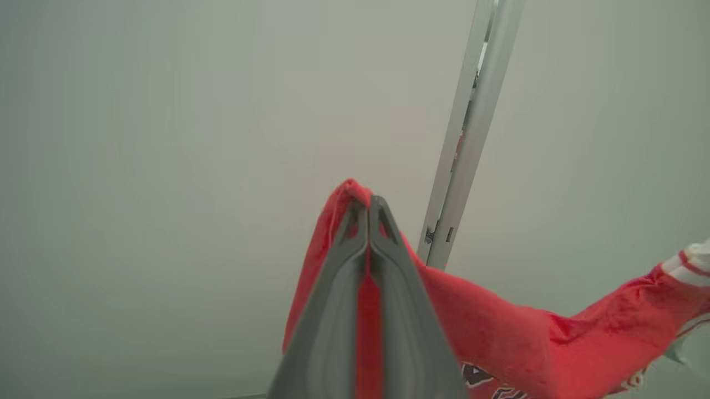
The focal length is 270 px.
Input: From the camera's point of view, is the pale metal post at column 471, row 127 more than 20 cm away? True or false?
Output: true
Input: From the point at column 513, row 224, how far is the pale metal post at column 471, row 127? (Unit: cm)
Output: It's about 23.4 cm.
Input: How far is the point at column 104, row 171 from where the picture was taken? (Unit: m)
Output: About 0.374 m.
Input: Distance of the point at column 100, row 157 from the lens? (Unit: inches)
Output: Its depth is about 14.5 in.
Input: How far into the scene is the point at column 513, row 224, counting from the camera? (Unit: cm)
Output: 54.9 cm.
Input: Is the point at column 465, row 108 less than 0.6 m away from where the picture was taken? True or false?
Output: true
